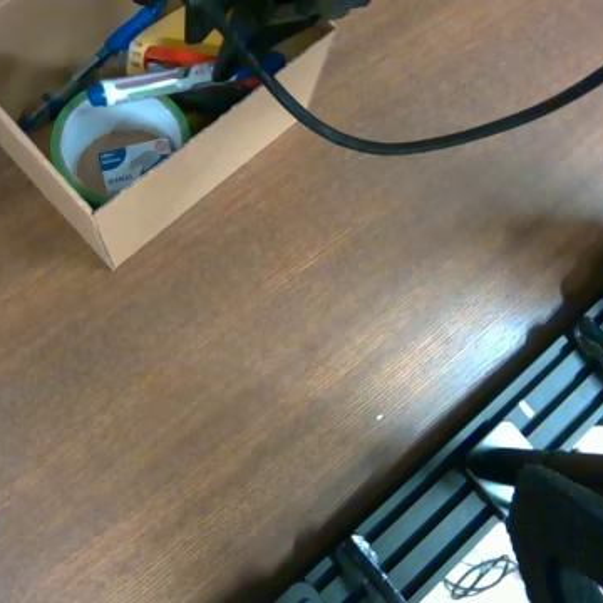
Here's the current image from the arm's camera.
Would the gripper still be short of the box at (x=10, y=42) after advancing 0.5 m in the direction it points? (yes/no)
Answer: no
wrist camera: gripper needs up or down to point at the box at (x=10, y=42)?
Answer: up
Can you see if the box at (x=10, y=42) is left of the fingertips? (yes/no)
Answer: yes
